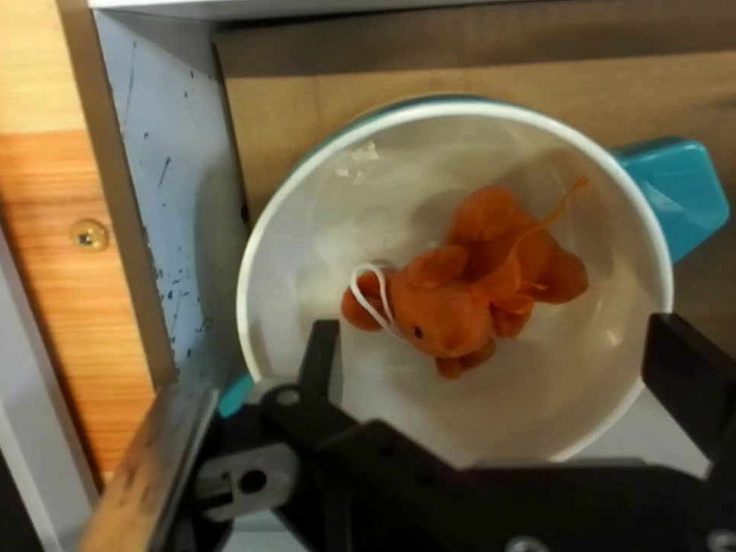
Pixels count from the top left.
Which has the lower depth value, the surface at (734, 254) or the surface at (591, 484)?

surface at (591, 484)

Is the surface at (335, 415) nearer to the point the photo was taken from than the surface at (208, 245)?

Yes.

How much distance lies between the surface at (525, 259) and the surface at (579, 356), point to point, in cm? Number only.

4.1

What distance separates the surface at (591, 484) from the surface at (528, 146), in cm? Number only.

12.3

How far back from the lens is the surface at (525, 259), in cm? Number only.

18.1

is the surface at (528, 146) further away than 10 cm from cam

Yes.

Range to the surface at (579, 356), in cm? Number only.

19.1

